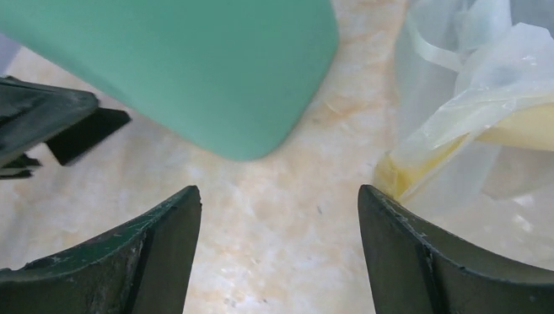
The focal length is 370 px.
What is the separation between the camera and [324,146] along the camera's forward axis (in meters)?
0.327

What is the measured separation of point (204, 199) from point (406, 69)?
8.69 inches

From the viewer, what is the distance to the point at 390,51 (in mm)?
335

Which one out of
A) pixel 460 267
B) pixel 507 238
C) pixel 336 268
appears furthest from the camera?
pixel 336 268

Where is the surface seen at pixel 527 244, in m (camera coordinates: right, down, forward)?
(0.167, 0.058, 0.238)

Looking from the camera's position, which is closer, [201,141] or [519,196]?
[519,196]

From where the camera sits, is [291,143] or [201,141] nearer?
[201,141]

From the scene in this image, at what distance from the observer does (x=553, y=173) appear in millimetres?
243

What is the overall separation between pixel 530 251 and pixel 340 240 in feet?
0.427

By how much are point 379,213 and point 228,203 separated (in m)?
0.240

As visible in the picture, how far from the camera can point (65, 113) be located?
10.29 inches

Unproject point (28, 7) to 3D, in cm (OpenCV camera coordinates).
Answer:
(-10.5, -6.3, 15.3)

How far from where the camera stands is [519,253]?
237mm

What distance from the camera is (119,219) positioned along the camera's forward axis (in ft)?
1.267

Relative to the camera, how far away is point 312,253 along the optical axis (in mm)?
297

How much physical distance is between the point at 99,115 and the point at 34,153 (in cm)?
19.8

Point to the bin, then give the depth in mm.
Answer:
(167, 31), 191 mm

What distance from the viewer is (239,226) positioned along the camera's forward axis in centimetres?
33.1
